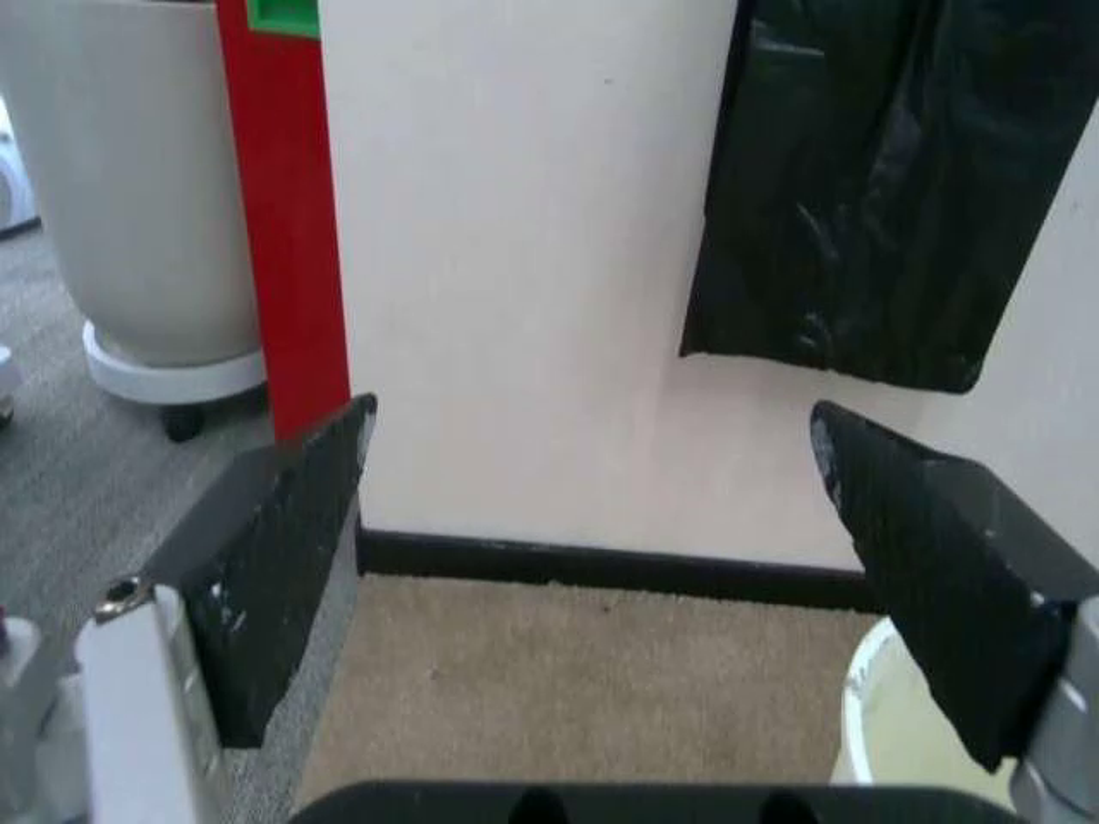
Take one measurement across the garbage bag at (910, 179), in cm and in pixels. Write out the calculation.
True size ~ 30.8 cm
Edge pixels: (714, 152), (1051, 200)
Size in pixels = sqrt((1051 - 714)**2 + (200 - 152)**2) = 340 px
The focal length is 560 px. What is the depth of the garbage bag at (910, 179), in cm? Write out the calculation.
Depth = focal length * true size / size in pixels = 560 * 30.8 / 340 = 50.7 cm
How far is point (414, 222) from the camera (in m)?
0.584
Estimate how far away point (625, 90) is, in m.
0.536
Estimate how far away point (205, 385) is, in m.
0.904
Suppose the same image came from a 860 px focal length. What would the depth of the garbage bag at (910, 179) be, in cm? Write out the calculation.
Depth = focal length * true size / size in pixels = 860 * 30.8 / 340 = 77.9 cm
